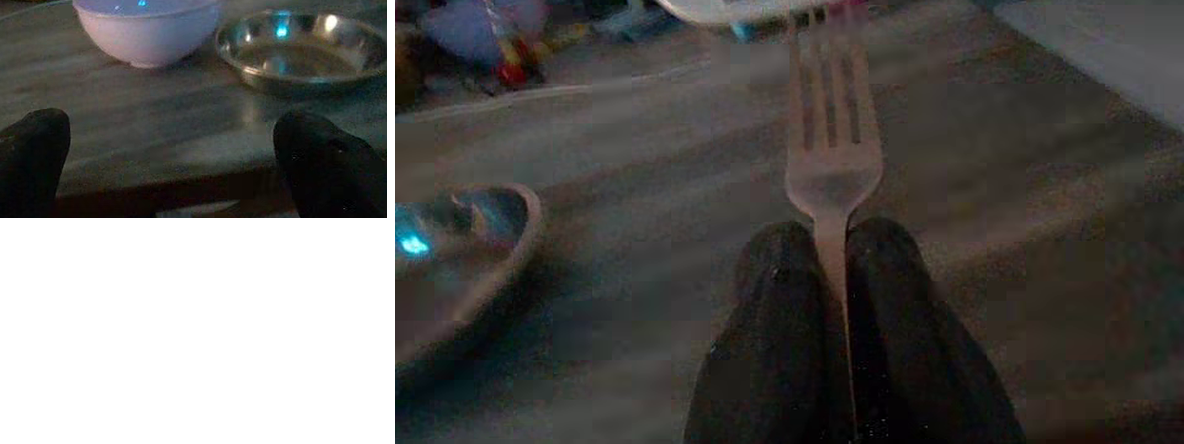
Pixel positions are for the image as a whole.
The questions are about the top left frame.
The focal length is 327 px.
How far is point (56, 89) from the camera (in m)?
0.283
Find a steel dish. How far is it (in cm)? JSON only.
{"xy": [305, 51], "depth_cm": 29.1}
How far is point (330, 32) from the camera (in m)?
0.291
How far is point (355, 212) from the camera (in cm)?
6.3
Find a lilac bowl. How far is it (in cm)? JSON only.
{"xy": [150, 14], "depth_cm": 23.3}
